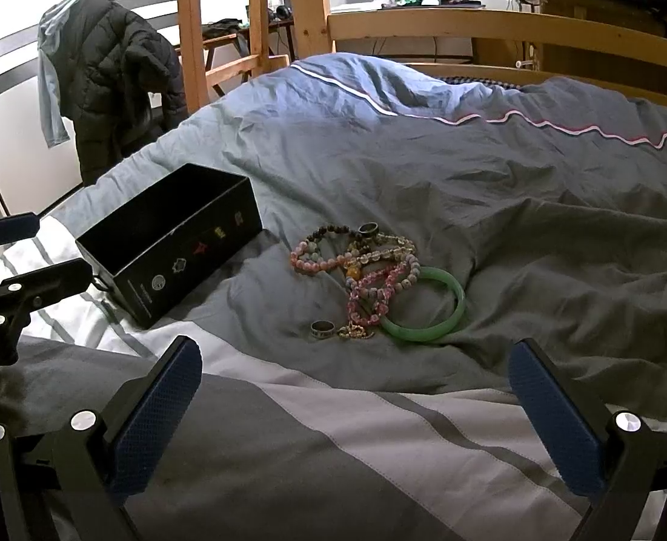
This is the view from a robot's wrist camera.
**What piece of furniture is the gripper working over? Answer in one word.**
Bed

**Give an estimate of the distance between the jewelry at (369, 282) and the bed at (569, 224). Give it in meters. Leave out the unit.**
0.197

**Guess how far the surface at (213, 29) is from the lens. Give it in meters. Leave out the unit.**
1.636

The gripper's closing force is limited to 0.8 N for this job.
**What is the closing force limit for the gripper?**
0.8 N

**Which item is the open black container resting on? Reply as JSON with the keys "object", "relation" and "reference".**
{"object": "black box", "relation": "on", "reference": "bedding"}

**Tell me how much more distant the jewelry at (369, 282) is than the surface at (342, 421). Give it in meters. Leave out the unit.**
0.132

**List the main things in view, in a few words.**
Black box, beaded bracelets, green bangle, rings, bedding, dark jacket

